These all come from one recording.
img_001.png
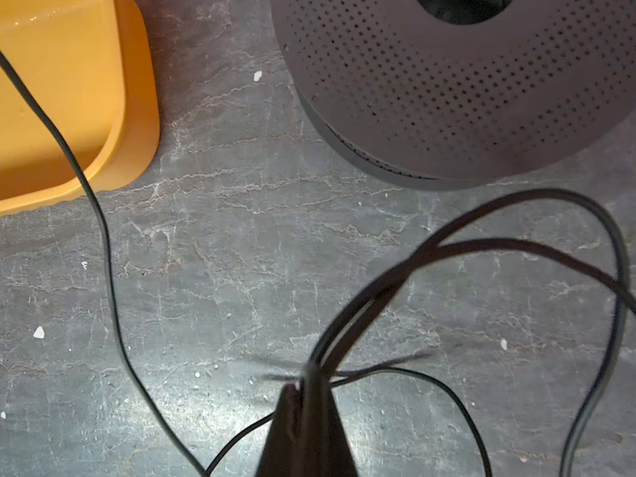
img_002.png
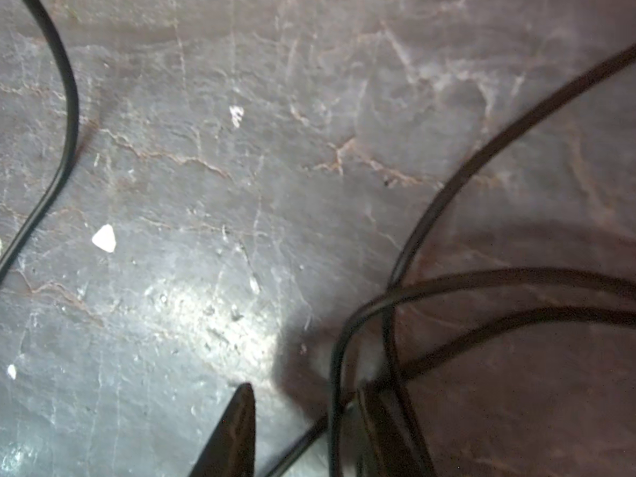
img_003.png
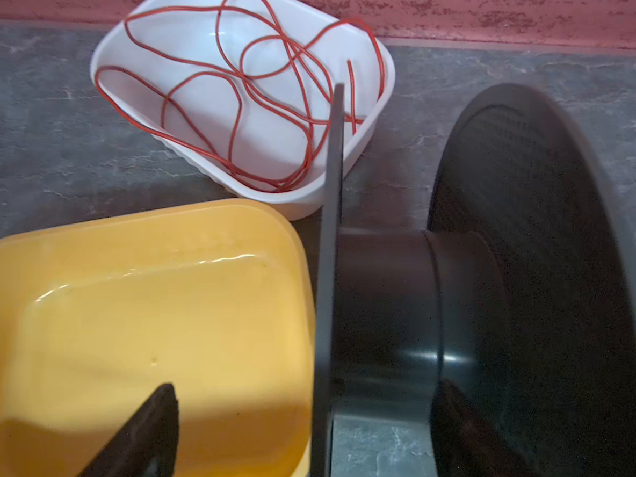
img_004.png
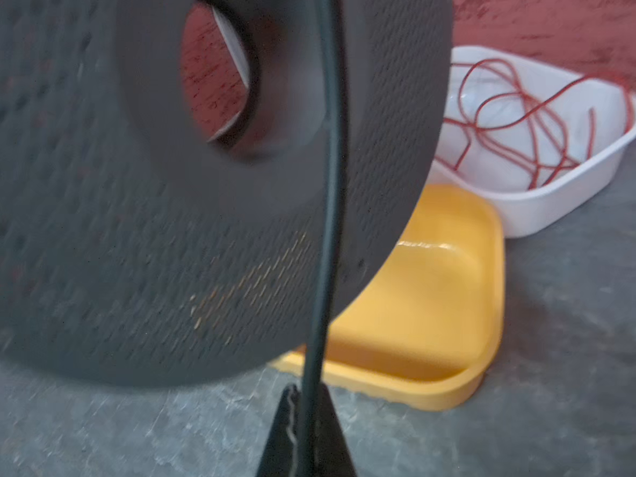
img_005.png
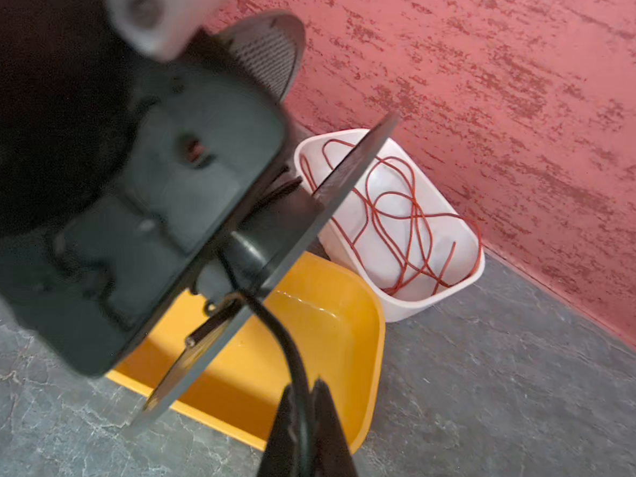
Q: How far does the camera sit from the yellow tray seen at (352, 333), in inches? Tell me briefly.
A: Its depth is about 15.4 in.
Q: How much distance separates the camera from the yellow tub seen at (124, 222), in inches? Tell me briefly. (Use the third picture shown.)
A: Close to 9.5 in.
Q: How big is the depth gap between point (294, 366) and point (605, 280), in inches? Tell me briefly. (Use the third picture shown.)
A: Point (294, 366) sits 6.9 in further back.
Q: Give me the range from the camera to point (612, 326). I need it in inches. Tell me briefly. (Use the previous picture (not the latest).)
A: 10.8 in.
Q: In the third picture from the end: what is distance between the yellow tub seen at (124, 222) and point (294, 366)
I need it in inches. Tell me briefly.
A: That's roughly 5.9 in.
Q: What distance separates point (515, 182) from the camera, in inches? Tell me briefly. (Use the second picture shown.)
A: Around 3.6 in.
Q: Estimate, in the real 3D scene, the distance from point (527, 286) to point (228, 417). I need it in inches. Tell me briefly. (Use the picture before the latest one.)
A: Close to 10.5 in.
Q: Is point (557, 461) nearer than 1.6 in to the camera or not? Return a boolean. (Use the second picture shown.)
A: false
